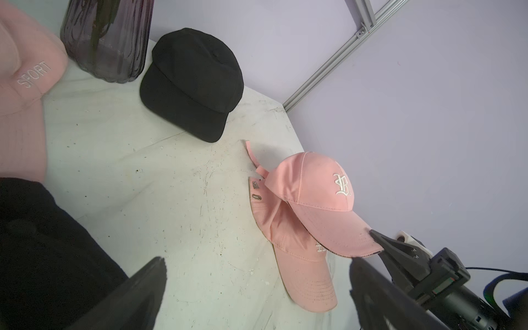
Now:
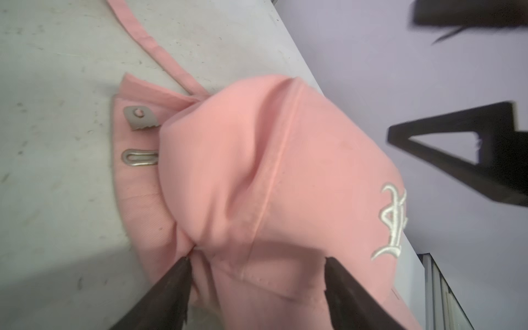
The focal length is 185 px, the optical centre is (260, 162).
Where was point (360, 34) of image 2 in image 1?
[338, 142]
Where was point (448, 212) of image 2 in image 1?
hidden
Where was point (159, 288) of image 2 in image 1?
on the gripper
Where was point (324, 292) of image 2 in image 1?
moved
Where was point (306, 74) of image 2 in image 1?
hidden
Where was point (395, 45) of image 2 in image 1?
[356, 152]
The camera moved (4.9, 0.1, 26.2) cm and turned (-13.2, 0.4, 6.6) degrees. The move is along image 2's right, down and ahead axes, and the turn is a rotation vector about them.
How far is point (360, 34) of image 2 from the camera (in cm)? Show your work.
Match in image 1: (338, 142)
Lens distortion: small, but non-square pixels can throw off triangulation
Depth ≈ 42.0 cm
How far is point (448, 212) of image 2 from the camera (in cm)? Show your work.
Match in image 1: hidden, so can't triangulate
Depth ≈ 38.5 cm
